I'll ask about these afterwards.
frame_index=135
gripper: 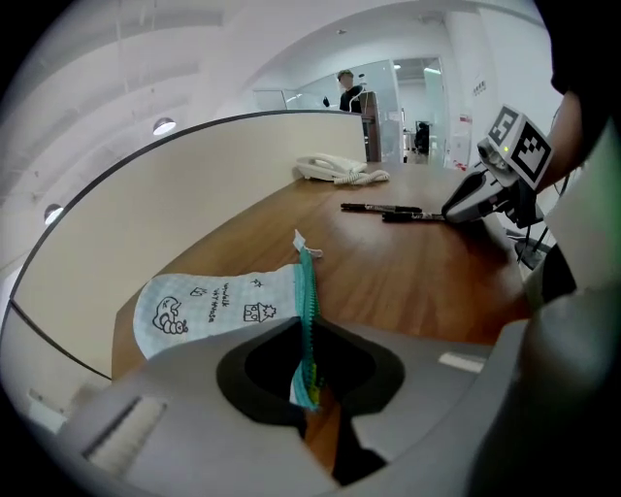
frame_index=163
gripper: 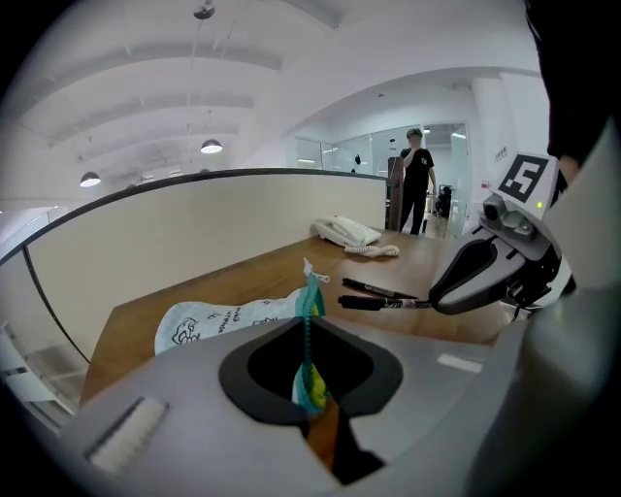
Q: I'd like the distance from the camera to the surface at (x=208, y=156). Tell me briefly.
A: 3876 millimetres or so.
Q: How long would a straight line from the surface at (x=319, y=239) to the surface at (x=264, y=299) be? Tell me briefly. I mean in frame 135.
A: Somewhere around 128 millimetres.
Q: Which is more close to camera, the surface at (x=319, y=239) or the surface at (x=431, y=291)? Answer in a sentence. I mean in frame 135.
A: It looks like the surface at (x=431, y=291) is nearer.
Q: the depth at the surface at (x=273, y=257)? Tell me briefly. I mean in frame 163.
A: Looks like 441 millimetres.
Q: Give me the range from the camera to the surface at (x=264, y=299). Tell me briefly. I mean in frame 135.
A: Approximately 133 millimetres.
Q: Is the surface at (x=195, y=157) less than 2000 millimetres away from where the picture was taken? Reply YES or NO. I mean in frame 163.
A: NO
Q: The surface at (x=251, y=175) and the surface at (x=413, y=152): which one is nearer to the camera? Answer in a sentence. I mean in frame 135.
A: I'd say the surface at (x=251, y=175).
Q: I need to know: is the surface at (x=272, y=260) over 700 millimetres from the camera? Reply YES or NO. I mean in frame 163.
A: NO
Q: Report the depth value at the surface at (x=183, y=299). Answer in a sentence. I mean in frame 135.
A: It's about 115 millimetres away.
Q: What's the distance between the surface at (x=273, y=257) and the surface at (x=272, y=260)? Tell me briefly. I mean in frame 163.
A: approx 21 millimetres
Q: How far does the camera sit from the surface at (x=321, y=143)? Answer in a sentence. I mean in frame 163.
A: The surface at (x=321, y=143) sits about 3821 millimetres away.
